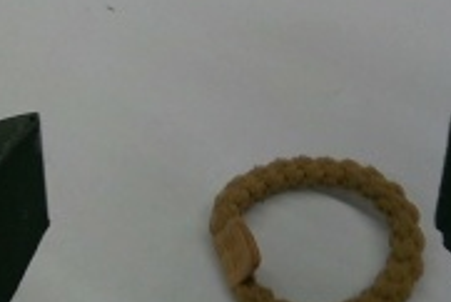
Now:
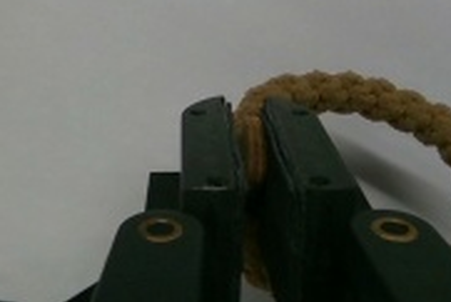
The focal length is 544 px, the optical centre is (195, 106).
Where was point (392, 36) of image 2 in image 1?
[271, 118]
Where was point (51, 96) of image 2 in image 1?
out of view
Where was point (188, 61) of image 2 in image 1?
[95, 154]
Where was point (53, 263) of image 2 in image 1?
out of view
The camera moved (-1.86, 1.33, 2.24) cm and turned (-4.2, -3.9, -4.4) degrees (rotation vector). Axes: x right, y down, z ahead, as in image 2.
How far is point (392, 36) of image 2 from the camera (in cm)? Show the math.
In image 1: (271, 118)
Lens distortion: small
Corrected for the turn = (271, 118) rotated by (4.2, 3.9, 4.4) degrees = (310, 85)
Parallax in x = 310 - 392 = -82 px
Pixels from centre = 310 - 195 = 115 px
Depth = (focal length × move right - pixels from centre × move ahead) / parallax = (544 × (-1.86) - 115 × 2.24) / (-82) = (-1011.84 - 257.6) / (-82) = -1269.44 / (-82) = 15.5 cm
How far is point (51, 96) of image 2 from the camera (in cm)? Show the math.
In image 1: out of view, so can't triangulate
Estimated depth ≈ 14.8 cm
